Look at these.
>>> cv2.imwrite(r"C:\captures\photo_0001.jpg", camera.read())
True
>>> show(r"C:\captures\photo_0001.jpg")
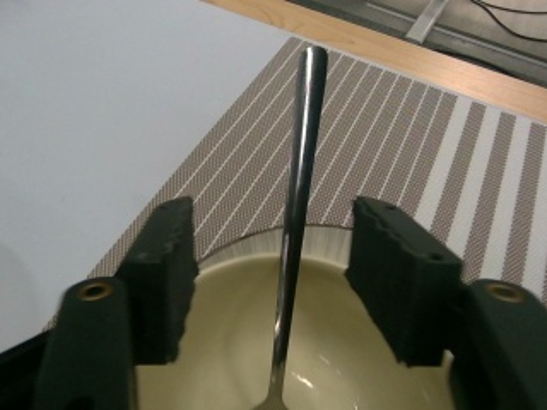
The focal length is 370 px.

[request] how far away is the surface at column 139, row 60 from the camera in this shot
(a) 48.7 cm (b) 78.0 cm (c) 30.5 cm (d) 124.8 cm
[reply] c
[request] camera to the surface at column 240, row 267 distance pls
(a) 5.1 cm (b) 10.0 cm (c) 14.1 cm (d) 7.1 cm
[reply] c
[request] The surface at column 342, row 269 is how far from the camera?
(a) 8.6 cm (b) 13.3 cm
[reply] b
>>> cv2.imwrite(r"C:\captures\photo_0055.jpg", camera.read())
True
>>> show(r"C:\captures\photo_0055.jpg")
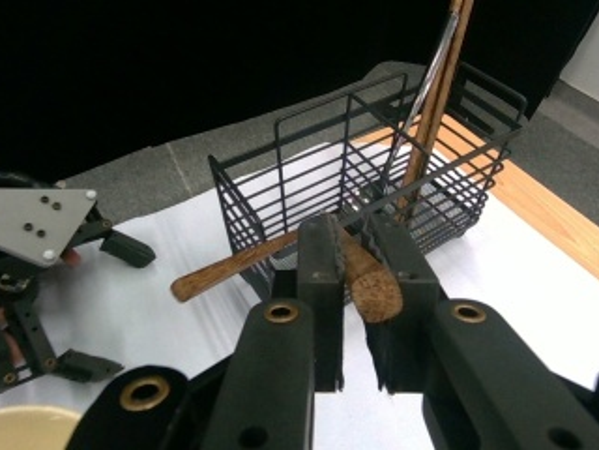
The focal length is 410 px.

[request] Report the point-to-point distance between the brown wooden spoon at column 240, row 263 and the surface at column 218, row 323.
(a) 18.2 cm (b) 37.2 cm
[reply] a
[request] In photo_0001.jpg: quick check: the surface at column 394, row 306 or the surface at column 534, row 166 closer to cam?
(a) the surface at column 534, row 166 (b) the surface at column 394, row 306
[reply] b
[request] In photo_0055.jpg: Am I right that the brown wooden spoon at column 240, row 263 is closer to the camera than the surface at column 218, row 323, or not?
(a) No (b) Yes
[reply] b
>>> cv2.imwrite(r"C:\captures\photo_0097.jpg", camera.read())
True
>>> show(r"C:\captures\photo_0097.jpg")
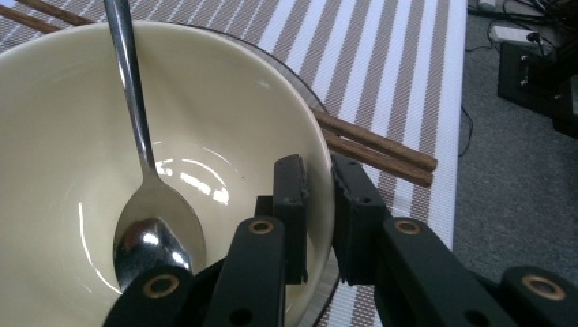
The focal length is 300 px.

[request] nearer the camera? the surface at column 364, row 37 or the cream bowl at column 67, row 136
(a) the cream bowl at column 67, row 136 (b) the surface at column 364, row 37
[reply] a
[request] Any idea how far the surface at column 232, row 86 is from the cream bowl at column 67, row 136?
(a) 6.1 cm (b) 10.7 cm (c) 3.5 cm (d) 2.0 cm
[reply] a
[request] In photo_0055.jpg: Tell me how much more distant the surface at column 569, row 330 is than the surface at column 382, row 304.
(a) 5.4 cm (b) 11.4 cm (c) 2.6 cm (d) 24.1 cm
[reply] d
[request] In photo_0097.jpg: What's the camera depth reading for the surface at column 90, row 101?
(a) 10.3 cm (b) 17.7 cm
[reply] a
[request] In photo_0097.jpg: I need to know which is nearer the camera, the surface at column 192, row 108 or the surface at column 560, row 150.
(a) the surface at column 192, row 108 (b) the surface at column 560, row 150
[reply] a
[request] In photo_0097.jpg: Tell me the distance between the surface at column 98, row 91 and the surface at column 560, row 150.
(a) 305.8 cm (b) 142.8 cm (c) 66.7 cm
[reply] b
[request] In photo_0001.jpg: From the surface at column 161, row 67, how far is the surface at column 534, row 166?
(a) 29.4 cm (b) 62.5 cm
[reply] a
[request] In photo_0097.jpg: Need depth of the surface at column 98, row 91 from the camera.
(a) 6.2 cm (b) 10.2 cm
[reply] b
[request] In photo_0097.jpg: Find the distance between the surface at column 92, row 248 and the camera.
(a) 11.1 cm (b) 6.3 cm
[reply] a
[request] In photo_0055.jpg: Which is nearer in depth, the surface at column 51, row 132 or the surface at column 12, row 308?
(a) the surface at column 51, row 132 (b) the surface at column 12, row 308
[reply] b
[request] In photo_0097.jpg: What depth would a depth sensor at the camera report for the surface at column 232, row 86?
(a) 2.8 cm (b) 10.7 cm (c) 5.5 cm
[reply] b
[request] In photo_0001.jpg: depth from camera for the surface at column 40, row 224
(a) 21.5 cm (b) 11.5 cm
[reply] a
